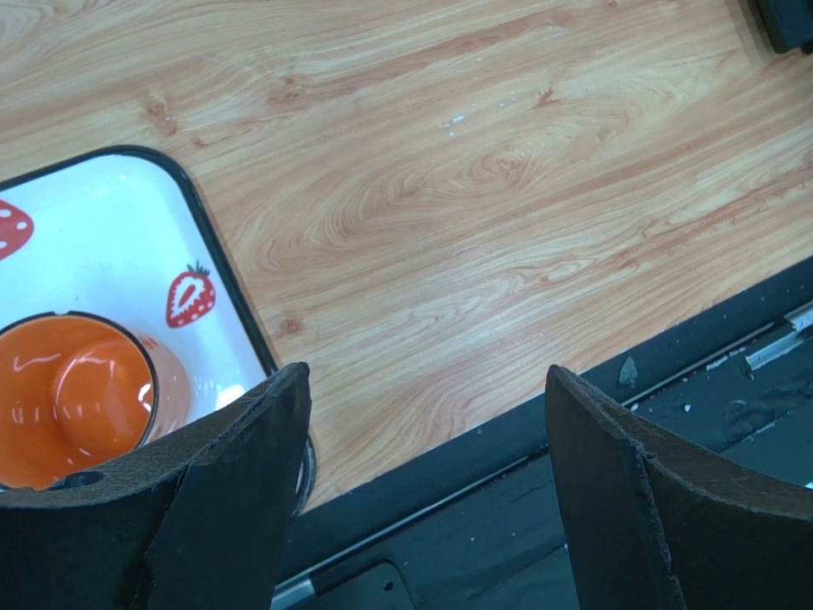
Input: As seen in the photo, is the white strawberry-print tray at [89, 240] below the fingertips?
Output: No
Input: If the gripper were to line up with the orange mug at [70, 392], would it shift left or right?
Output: Left
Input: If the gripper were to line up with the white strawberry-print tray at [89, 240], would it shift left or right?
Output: Left
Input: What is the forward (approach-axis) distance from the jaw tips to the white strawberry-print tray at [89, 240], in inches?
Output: 6.9 in
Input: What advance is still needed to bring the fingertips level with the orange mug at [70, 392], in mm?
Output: 89 mm
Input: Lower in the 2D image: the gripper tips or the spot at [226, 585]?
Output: The spot at [226, 585]
